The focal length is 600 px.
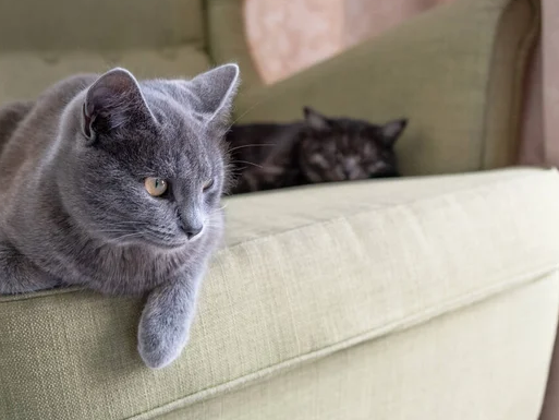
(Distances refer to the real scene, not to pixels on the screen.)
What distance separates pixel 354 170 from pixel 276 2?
78cm

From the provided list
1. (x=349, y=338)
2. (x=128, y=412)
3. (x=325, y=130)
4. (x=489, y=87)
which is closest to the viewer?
(x=128, y=412)

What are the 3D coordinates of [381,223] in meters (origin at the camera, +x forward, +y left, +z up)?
(0.86, -0.15, -0.02)

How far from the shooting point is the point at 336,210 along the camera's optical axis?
893mm

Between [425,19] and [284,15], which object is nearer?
[425,19]

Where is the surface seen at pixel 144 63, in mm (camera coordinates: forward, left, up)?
(1754, 399, 431)

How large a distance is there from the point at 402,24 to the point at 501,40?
0.97 ft

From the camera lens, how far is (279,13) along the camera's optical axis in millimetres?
1969

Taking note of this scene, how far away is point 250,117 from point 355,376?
1049 millimetres

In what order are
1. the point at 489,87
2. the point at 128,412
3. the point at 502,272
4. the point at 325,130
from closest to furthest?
the point at 128,412 < the point at 502,272 < the point at 489,87 < the point at 325,130

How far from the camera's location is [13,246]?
683 millimetres

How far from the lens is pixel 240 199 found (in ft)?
3.72

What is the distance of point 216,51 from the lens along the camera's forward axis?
191cm

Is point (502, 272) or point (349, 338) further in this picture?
point (502, 272)

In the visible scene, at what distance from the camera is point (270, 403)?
0.75 metres

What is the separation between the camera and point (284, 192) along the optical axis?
3.92ft

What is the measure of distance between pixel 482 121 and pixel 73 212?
90 cm

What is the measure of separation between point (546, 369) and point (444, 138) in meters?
0.51

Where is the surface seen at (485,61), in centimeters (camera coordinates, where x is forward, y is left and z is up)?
(123, -42, 30)

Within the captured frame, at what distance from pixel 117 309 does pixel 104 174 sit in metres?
0.15

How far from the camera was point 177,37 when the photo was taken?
6.08 feet

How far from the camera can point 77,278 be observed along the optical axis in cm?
65
